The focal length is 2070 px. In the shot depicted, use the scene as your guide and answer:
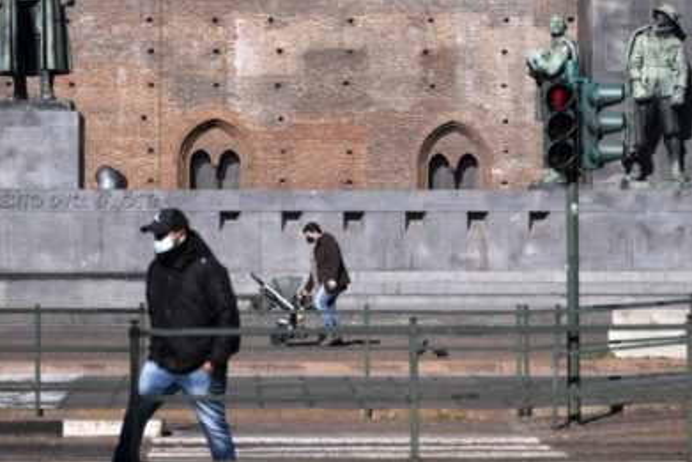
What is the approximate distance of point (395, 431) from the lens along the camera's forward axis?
16.7m

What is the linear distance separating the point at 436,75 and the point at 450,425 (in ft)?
81.6

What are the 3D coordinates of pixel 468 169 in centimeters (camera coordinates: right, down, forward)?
(247, -125, 4185)

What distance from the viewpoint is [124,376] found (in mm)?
19632

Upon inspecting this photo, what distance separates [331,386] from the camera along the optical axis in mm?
18168

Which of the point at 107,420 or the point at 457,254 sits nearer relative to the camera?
the point at 107,420

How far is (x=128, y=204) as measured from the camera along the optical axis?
27311 mm

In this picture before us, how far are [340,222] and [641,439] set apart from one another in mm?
12737

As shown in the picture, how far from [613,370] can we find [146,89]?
21.8m

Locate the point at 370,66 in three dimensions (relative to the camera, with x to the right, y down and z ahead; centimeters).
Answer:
(50, -329, 4139)

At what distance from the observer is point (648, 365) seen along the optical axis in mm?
20947

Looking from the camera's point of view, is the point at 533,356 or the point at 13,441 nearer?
the point at 13,441

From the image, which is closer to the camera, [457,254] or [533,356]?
[533,356]

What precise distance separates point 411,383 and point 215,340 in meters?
1.23

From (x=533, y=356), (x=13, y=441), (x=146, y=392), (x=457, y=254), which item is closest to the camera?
(x=146, y=392)

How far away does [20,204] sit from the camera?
89.4ft

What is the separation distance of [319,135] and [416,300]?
1445 cm

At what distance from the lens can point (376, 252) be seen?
28.0 meters

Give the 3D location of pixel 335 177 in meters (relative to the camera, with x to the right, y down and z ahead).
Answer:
(-0.21, -1.06, 41.21)

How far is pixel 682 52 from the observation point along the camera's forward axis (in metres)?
29.9

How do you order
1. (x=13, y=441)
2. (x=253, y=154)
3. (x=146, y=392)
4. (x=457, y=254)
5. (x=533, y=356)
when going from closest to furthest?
(x=146, y=392) → (x=13, y=441) → (x=533, y=356) → (x=457, y=254) → (x=253, y=154)

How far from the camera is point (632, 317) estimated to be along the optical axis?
75.9 feet

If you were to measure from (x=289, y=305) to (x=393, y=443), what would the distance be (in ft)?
32.2
